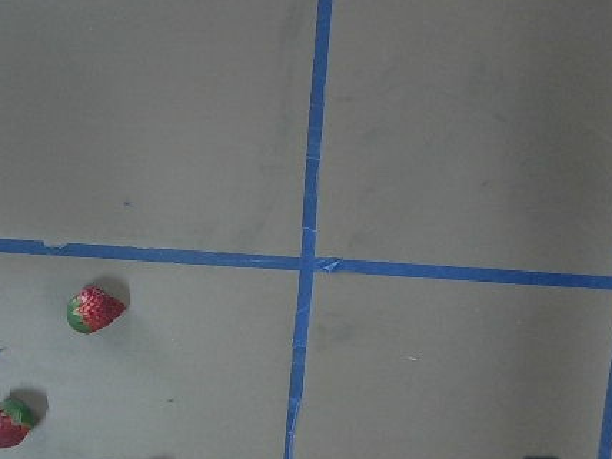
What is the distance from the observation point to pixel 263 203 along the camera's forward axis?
475 mm

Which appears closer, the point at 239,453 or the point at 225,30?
the point at 225,30

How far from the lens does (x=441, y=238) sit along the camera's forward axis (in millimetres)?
487

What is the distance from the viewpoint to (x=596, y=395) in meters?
0.508

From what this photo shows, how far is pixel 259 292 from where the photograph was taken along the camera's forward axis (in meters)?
0.482

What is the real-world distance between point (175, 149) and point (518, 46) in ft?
0.823

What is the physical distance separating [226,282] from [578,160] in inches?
10.49

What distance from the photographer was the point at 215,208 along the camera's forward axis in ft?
1.551

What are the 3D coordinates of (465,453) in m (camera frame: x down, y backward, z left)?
(0.169, -0.507, -0.120)

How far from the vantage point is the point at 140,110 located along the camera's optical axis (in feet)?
1.514

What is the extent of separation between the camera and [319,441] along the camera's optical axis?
1.632ft

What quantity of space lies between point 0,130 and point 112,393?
0.206m

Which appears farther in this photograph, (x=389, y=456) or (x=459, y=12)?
(x=389, y=456)

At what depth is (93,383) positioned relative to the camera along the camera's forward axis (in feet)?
1.577

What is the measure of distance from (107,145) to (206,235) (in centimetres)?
9.4

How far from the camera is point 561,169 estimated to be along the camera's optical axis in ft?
1.598

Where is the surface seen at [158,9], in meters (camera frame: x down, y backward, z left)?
(-0.152, -0.455, 0.102)

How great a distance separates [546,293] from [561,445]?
11.8 cm

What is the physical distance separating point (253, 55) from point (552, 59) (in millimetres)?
209

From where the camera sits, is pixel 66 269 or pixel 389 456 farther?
pixel 389 456

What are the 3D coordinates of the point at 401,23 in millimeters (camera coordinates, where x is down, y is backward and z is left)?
(-143, -467, -66)
